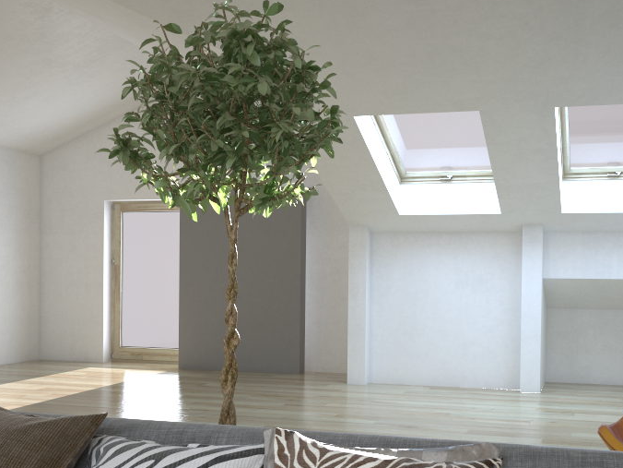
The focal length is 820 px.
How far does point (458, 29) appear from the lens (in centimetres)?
570

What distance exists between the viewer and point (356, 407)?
712 centimetres

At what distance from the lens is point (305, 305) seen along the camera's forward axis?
397 inches

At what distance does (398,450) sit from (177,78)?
1416mm

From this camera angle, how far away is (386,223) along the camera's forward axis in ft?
28.6

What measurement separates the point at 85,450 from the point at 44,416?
22 cm

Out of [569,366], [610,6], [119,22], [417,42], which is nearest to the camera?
[610,6]

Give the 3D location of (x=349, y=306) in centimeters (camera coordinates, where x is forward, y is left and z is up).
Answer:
(884, -42, -79)

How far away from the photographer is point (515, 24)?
5.57 metres

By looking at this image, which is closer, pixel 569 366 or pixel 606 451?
pixel 606 451

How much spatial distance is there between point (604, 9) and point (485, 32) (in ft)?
2.61

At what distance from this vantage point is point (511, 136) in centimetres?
682

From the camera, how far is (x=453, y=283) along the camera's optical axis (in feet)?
28.4

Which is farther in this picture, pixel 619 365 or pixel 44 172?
pixel 44 172

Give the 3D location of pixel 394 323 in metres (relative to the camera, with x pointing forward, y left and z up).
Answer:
(8.83, -0.91, -0.97)

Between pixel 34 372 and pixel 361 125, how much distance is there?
5190mm

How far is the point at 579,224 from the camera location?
319 inches

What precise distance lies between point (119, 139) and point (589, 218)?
627 centimetres

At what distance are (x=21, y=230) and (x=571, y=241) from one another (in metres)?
7.04

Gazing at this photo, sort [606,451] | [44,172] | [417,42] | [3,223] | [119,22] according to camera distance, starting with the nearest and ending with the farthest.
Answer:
[606,451], [417,42], [119,22], [3,223], [44,172]

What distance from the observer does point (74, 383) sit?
343 inches

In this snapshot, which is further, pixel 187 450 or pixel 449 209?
pixel 449 209

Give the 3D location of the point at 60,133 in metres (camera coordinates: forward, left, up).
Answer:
(10.97, 3.24, 1.29)
